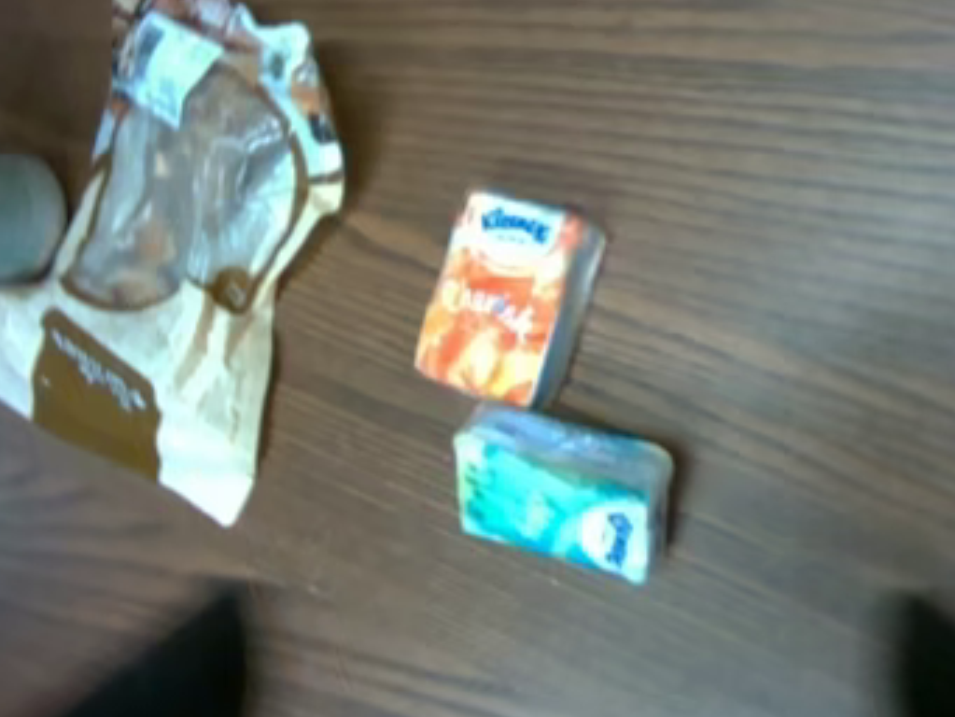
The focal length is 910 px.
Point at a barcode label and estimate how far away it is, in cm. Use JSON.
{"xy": [172, 51], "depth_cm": 38.2}
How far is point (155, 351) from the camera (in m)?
0.380
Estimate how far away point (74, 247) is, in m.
0.430
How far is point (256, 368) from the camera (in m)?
0.389
